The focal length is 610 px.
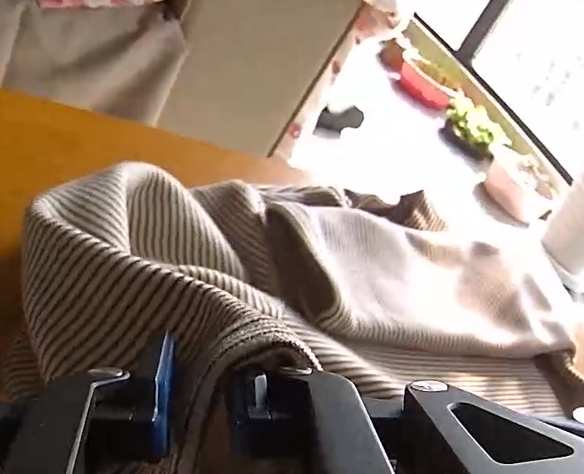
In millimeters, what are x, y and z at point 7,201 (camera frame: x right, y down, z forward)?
(-143, -17, 288)

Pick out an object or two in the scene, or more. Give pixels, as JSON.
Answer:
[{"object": "striped garment", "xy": [357, 276]}]

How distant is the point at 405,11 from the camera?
844 mm

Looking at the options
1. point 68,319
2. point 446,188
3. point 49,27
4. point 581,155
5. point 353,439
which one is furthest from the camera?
point 581,155

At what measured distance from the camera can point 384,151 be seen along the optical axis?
211.8cm

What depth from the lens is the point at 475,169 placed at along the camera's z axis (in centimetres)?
246.6

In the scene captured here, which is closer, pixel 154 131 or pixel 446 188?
pixel 154 131

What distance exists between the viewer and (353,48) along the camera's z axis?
89.5 centimetres

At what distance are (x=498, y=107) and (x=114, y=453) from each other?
2.936 metres

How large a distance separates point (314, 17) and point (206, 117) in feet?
0.694

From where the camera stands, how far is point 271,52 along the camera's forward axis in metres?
0.833

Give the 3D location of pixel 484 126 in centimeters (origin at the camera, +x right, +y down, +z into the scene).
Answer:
(86.3, -47.3, 260.4)

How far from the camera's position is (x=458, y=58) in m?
3.106

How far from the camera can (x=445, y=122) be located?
8.716ft

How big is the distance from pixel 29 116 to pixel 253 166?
0.537 feet

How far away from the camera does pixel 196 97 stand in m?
0.836

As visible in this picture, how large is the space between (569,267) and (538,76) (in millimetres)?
1155

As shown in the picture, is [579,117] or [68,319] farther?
[579,117]
